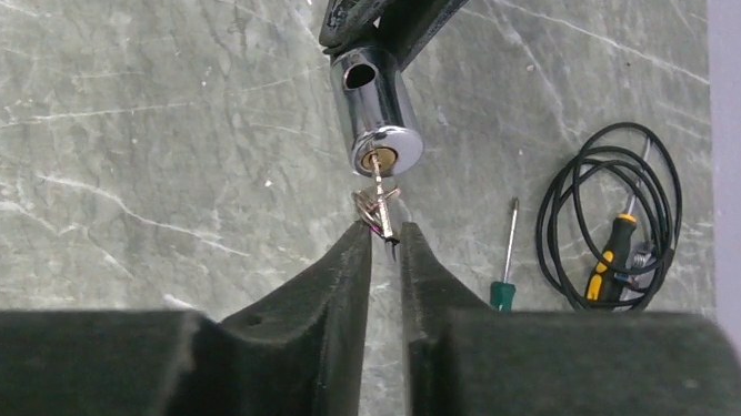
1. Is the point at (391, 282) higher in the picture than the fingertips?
no
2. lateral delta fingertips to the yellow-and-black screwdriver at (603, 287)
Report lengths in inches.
right 7.6
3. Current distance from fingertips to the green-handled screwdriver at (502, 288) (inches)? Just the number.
11.2
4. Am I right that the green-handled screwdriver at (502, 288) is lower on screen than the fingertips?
yes
